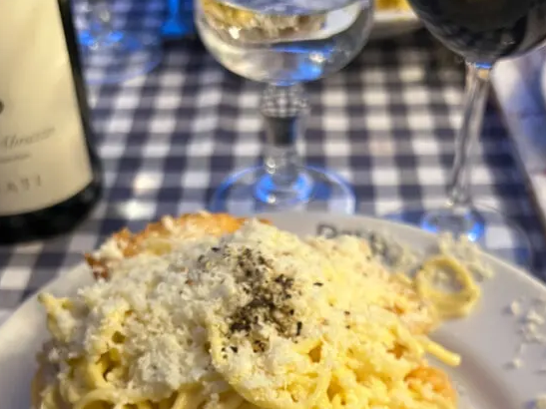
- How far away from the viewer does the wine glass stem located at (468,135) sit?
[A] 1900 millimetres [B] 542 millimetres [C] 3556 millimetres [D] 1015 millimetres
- B
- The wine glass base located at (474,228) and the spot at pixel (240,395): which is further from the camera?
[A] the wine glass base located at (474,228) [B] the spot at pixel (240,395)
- A
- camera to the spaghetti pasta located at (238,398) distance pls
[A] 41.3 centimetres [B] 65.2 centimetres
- A
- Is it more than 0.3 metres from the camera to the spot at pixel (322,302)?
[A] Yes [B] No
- A
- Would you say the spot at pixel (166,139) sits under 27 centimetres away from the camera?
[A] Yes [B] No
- B
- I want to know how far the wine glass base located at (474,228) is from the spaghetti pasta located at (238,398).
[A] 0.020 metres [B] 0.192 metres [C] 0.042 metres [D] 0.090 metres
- B
